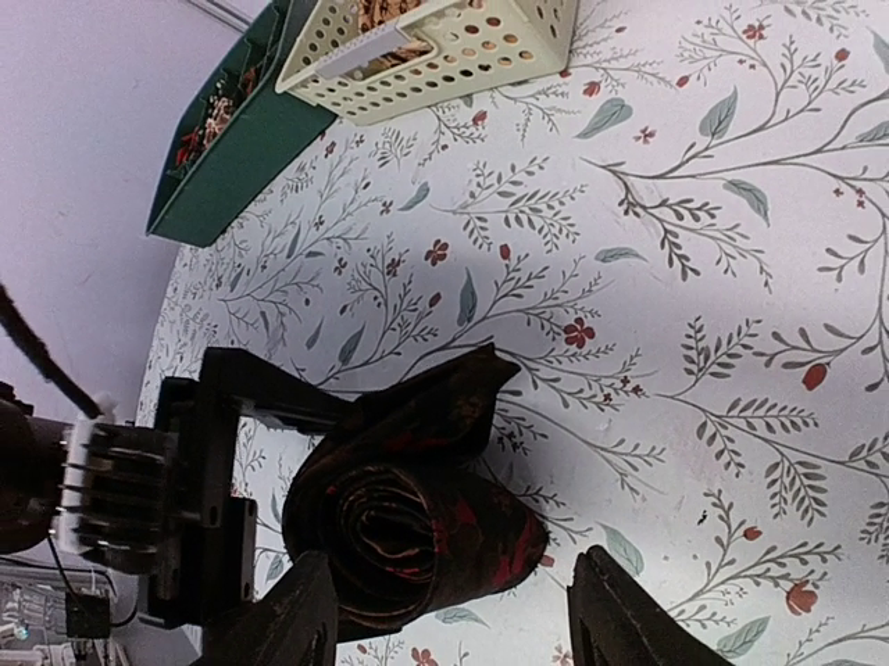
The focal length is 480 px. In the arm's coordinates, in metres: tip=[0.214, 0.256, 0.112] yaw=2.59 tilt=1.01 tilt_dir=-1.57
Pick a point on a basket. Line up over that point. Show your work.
Basket: at (489, 45)
Spot straight below the gripper: (620, 530)
Offset right in the picture ≈ -0.014 m
Offset up in the picture ≈ 0.245 m
Picture right, in the arm's axes = (cos(yaw), sin(yaw)) = (cos(2.59), sin(2.59)) = (-0.852, 0.524)
Picture up, in the arm's axes = (-sin(yaw), cos(yaw)) = (-0.524, -0.852)
Move = offset right × picture right + offset up × picture up = -0.014 × (-0.852, 0.524) + 0.245 × (-0.524, -0.852) = (-0.116, -0.216) m
Goal = tip + move = (0.214, 0.256) + (-0.116, -0.216) = (0.098, 0.040) m
Length of the move = √((-0.116)² + (-0.216)²) = 0.245 m
Lined up before moving (within 0.02 m)? 0.245 ≥ 0.02, so no
